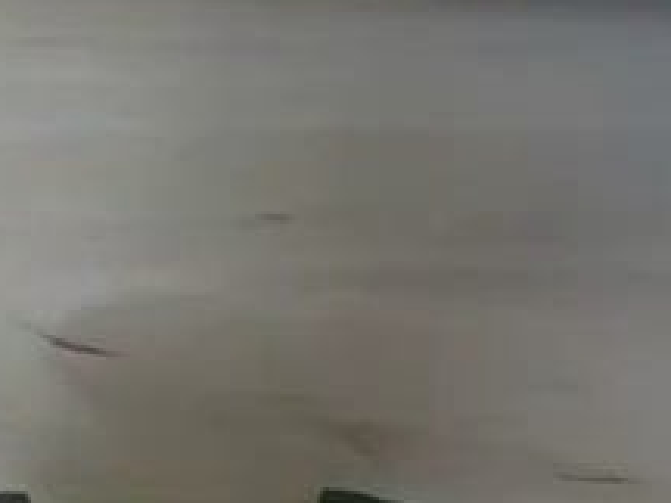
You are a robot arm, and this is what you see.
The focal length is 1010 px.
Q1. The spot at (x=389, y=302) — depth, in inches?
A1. approx. 4.6 in

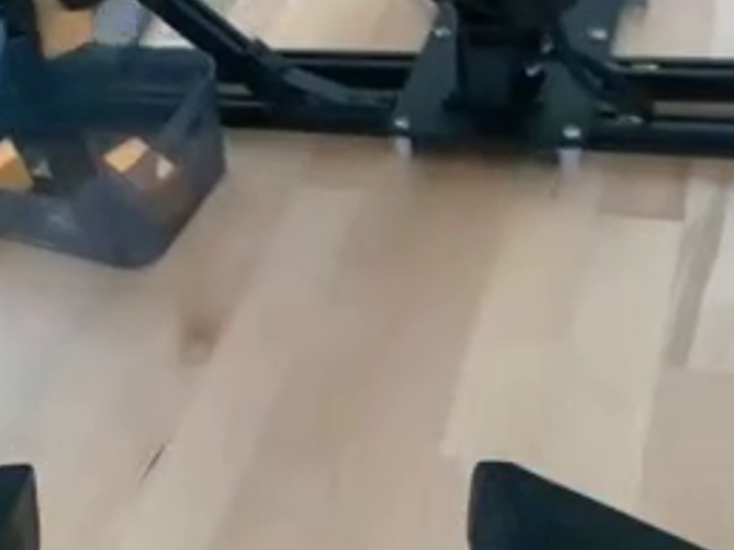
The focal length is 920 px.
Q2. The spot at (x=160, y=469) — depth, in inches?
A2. approx. 19.1 in

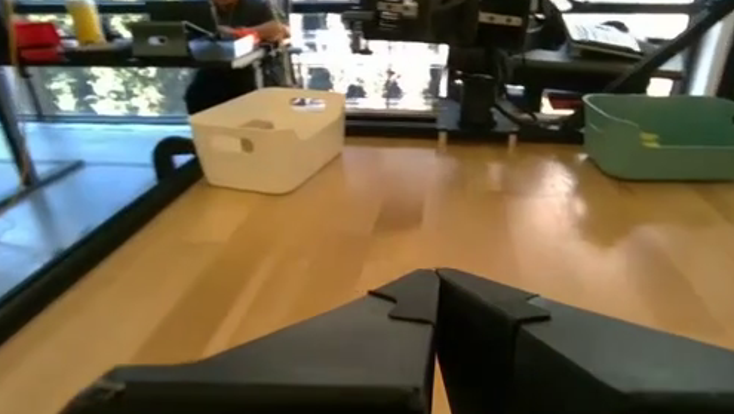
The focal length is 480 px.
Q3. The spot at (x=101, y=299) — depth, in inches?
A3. approx. 16.2 in

